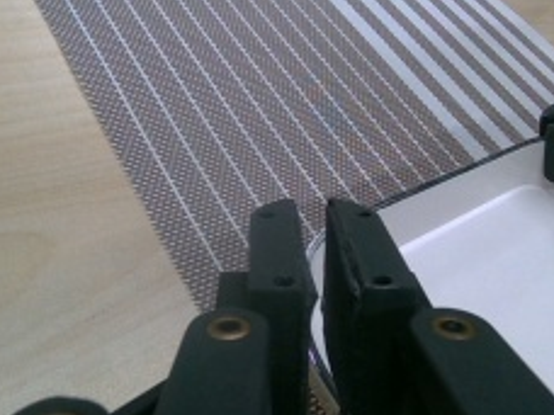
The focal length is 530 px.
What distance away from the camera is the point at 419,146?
9.33 inches

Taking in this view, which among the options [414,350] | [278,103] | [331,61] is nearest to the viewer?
[414,350]

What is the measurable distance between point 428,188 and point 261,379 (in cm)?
13.9

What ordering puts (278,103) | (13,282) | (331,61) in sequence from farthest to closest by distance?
(331,61) > (278,103) > (13,282)

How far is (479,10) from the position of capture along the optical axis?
1.144 ft

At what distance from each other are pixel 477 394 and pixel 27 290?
123mm

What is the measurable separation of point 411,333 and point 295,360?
0.72 inches

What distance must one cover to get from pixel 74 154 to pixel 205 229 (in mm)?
51

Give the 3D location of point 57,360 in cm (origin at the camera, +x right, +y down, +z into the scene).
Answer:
(-5.7, 4.0, 13.4)

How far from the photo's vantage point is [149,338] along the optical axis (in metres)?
0.145

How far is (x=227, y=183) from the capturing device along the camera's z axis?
18.8 cm

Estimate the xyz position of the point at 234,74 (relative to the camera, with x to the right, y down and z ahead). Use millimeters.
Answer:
(-18, -57, 226)

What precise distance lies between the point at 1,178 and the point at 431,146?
17.5cm

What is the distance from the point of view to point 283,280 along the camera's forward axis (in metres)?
0.080

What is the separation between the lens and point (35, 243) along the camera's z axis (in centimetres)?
15.1

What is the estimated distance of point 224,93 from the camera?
216 millimetres

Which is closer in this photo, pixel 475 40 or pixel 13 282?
pixel 13 282

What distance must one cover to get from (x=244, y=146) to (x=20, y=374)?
0.110 m

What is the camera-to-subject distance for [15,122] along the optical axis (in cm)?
17.4

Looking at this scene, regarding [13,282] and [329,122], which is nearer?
[13,282]

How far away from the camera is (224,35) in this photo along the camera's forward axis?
24.0 cm

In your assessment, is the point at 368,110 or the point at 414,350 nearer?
the point at 414,350

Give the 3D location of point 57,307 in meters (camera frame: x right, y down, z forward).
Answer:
(-0.060, 0.027, 0.142)
